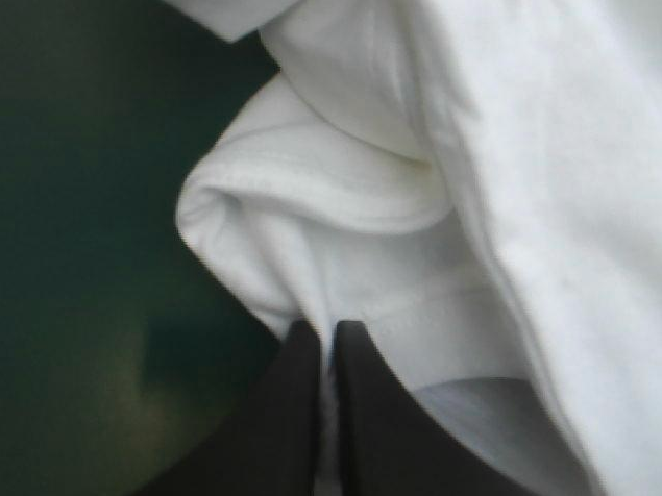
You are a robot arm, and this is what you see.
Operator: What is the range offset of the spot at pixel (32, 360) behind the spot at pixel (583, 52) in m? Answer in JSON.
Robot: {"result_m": 0.030}
